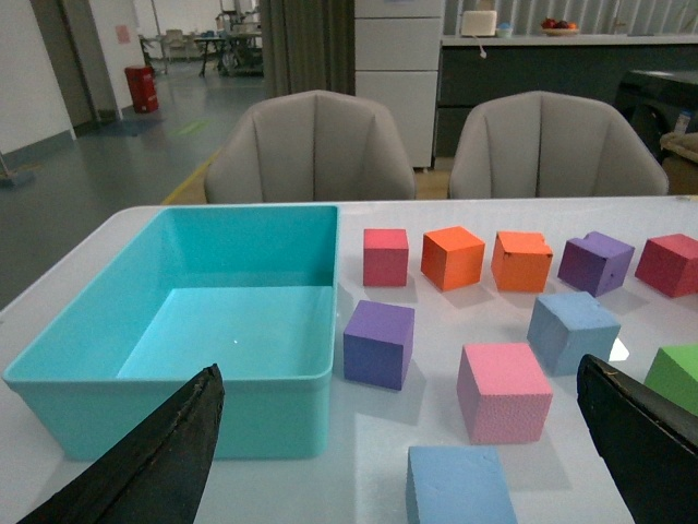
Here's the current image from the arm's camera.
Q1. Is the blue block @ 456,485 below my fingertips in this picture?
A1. Yes.

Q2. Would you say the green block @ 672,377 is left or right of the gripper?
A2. The green block @ 672,377 is positioned to the gripper's right.

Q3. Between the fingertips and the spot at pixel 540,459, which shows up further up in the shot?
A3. The fingertips are further up in the shot.

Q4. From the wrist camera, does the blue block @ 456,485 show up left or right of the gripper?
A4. With the gripper as reference, the blue block @ 456,485 sits to the right.

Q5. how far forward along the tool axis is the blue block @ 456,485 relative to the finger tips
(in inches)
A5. In the gripper's forward direction, the gap from the tips to the blue block @ 456,485 measures 3.6 in.

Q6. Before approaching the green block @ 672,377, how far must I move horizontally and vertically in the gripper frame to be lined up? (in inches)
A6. Aligning the claw with the green block @ 672,377 in the gripper frame takes 10.7 in to the right and 7.8 in down.

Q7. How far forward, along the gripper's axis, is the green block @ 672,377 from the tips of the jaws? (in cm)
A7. In the gripper's forward direction, the gap from the tips to the green block @ 672,377 measures 19.9 cm.

